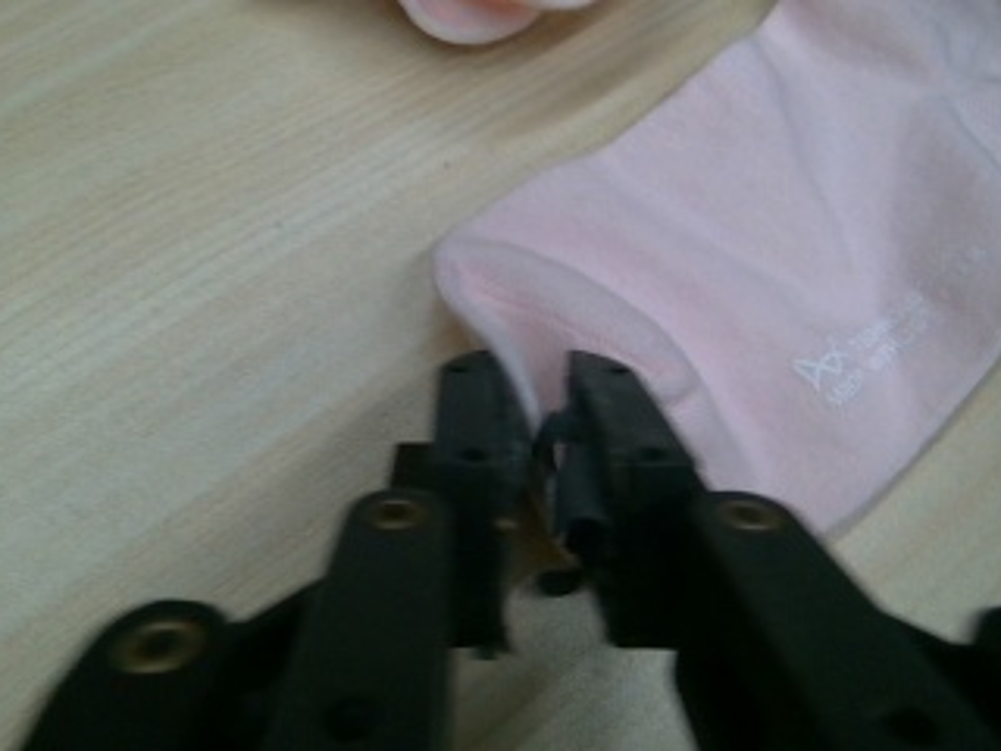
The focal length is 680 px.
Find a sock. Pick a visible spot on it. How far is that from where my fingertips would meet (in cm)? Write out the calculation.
Where the fingertips would meet: pixel (530, 421), depth ≈ 11.4 cm
Sock: pixel (814, 264), depth ≈ 11.9 cm
Ahead = object depth − fingertip depth = 11.9 − 11.4 = 0.5 cm
Right of the fingertips ≈ 5.0 cm
Down from the fingertips ≈ -2.7 cm
Total distance = √(ahead² + right² + down²) = √(0.5² + 5.0² + (-2.7)²) = 5.7 cm
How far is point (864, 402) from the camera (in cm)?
10.8
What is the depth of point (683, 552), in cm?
7.3
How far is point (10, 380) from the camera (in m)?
0.111
